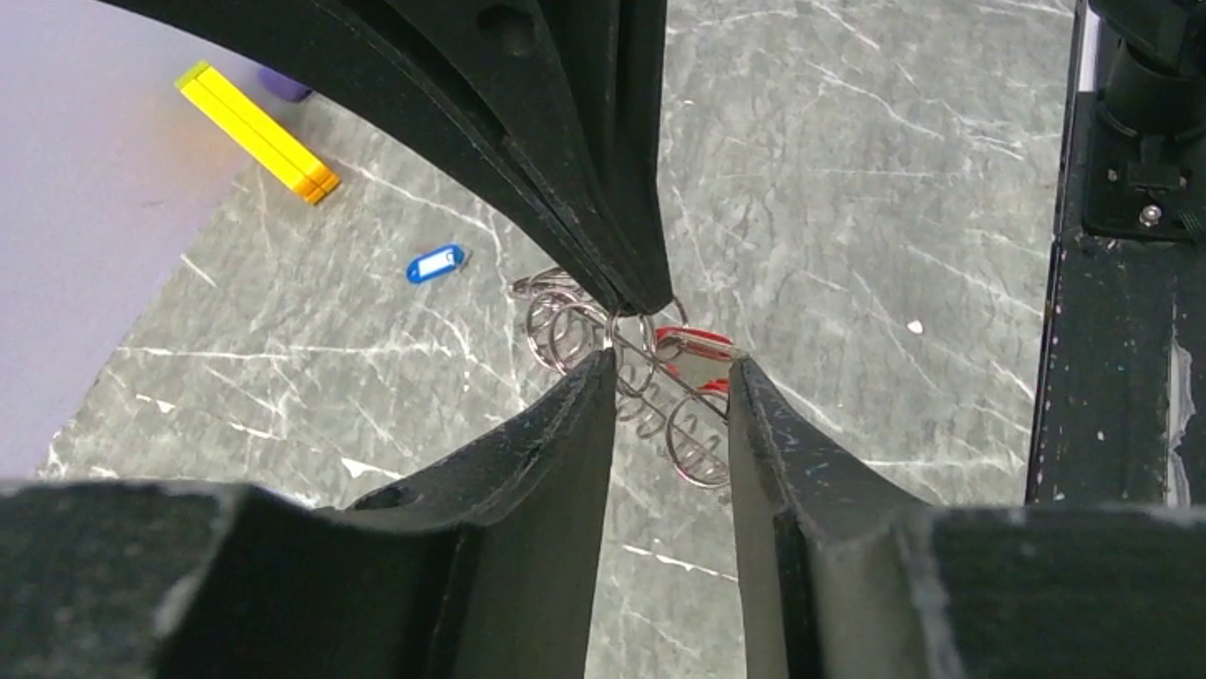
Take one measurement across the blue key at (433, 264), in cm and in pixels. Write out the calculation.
Real span ≈ 5.0 cm
Edge pixels: (407, 276), (465, 250)
Span in pixels = √((465 - 407)² + (276 - 250)²) = 64 px
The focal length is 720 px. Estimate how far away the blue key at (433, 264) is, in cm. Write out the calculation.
Depth = focal length · real span / span in pixels = 720 · 5.0 / 64 = 56.2 cm
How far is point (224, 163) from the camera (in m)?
0.663
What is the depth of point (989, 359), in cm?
42.6
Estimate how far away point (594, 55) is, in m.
0.137
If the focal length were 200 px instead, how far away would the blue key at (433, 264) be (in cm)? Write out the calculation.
Depth = focal length · real span / span in pixels = 200 · 5.0 / 64 = 15.6 cm
